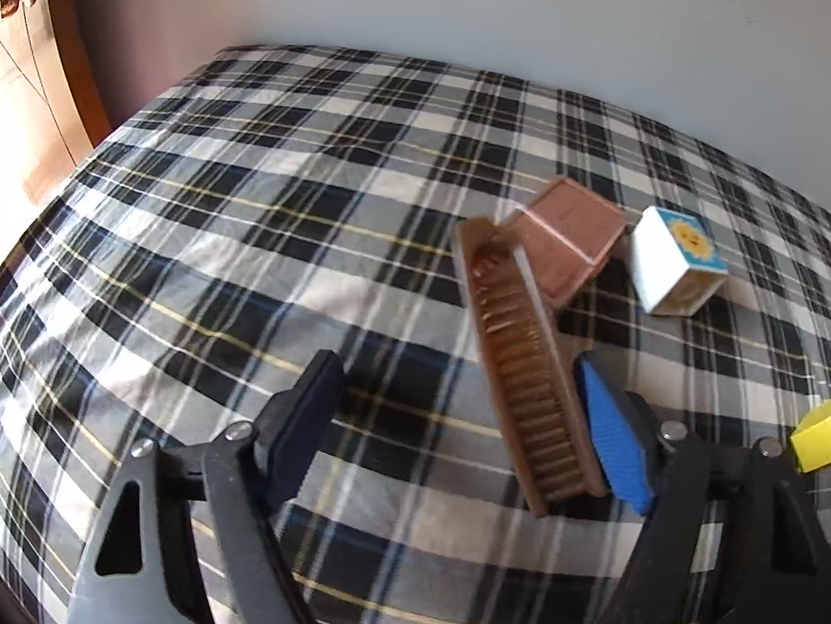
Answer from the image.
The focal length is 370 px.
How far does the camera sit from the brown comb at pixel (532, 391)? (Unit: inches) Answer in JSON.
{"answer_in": 4.3}
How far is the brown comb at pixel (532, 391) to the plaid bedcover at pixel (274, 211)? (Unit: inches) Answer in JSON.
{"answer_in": 5.5}
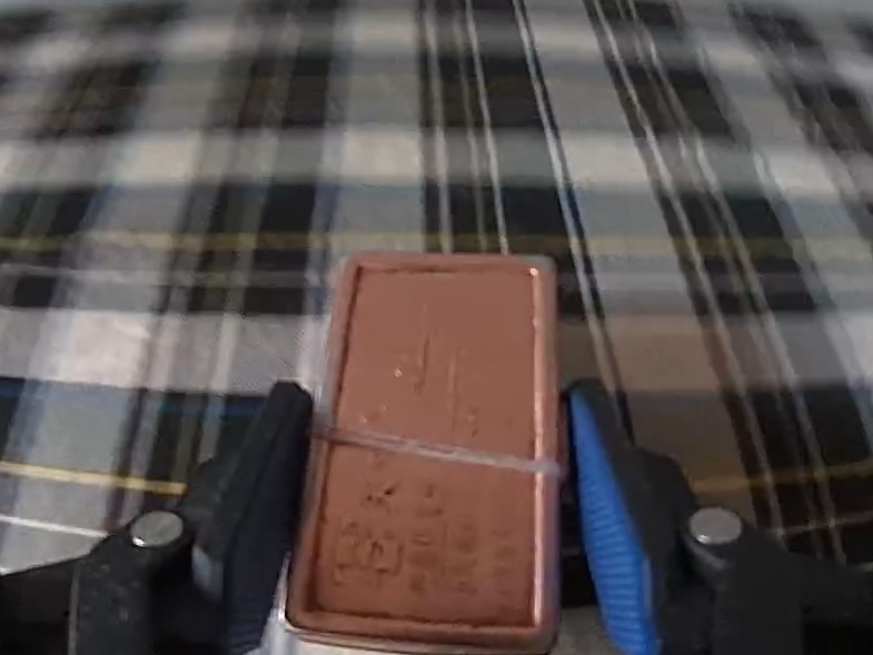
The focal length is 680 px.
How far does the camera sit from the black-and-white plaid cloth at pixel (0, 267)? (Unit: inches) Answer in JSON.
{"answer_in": 6.5}
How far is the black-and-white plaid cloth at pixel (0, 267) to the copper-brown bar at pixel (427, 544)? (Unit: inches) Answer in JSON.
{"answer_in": 5.7}
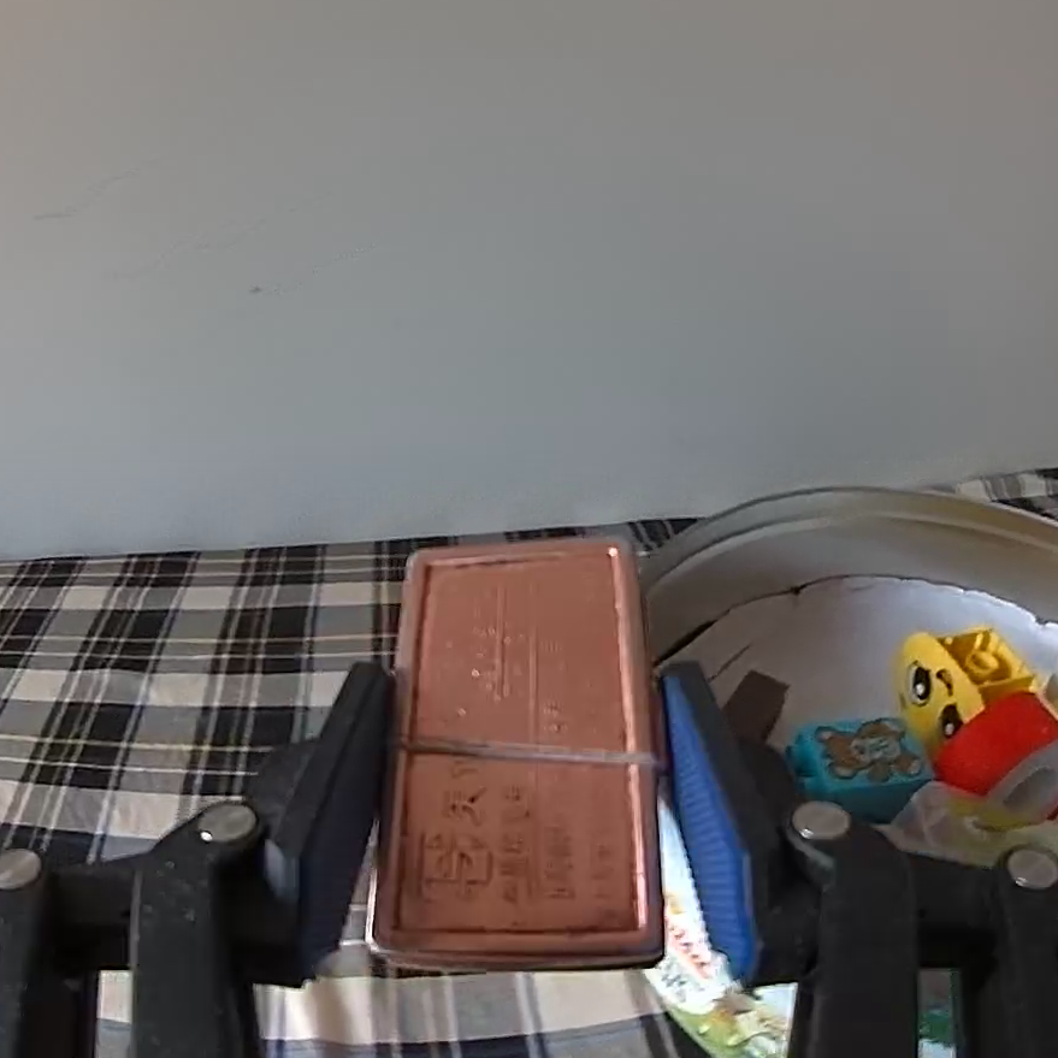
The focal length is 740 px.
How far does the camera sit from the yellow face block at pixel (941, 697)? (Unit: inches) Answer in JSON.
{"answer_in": 8.6}
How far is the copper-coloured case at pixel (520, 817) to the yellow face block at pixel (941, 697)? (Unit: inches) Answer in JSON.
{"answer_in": 7.5}
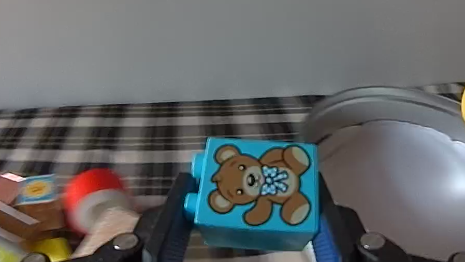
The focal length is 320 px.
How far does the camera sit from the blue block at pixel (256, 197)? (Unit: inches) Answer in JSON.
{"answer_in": 3.6}
